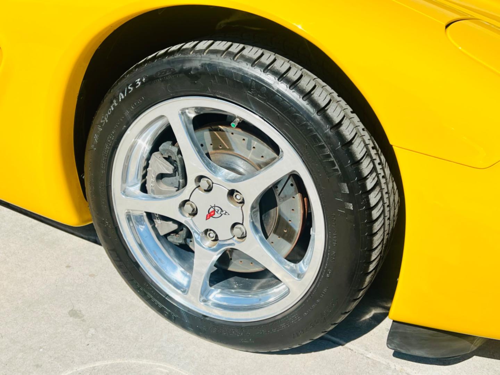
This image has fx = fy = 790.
the wheel arch at 200,27 distance from the black tire at 315,143 - 0.4 m
the drilled brake rotor at 240,163 distance from viewpoint - 1.6 m
measured depth of the wheel arch - 1.6 m
measured distance the spot at 346,278 to the polished wheel lip at 207,256 - 0.3 m
farthest of the black tire and the brake caliper - The brake caliper
nearer of the wheel center cap at 216,211 and the spot at 394,19 - The spot at 394,19
distance the drilled brake rotor at 240,163 to the spot at 394,19 - 0.4 m
spatial distance the spot at 476,173 to the brake caliper at 167,185 - 0.6 m
